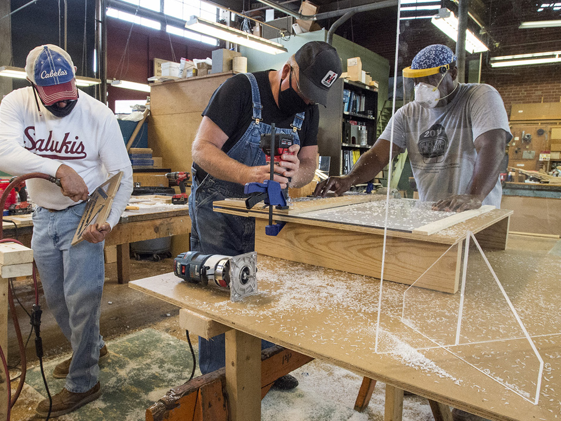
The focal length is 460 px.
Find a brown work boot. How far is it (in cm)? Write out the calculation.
Location: (67, 402)
Edges: (35, 413), (101, 390)
Size in pixels = √((101 - 35)² + (413 - 390)²) = 70 px
Real size ≈ 28.1 cm
Depth = focal length × real size / size in pixels = 460 × 28.1 / 70 = 184.7 cm
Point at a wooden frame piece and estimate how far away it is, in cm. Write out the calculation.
Location: (97, 206)
Edges: (72, 244), (120, 171)
Size in pixels = √((120 - 72)² + (244 - 171)²) = 87 px
Real size ≈ 34.1 cm
Depth = focal length × real size / size in pixels = 460 × 34.1 / 87 = 180.3 cm
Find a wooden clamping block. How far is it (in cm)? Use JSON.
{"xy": [2, 258], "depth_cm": 136.7}
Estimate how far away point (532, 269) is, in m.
1.291
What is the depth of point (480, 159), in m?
1.007
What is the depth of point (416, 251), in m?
1.217
